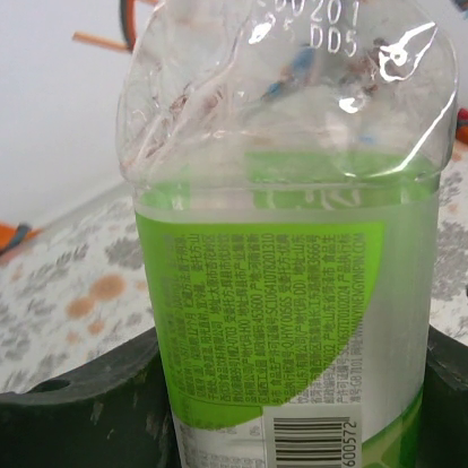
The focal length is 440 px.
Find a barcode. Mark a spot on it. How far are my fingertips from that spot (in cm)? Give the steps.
Where the fingertips would meet: pixel (297, 303), depth ≈ 14.9 cm
Barcode: pixel (317, 450), depth ≈ 7.6 cm
Ahead = object depth - fingertip depth = 7.6 - 14.9 = -7.3 cm
Right of the fingertips ≈ 0.3 cm
Down from the fingertips ≈ 1.6 cm
Distance = √(ahead² + right² + down²) = √((-7.3)² + 0.3² + 1.6²) = 7.5 cm
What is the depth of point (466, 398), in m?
0.07
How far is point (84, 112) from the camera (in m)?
0.60
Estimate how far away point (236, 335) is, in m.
0.07
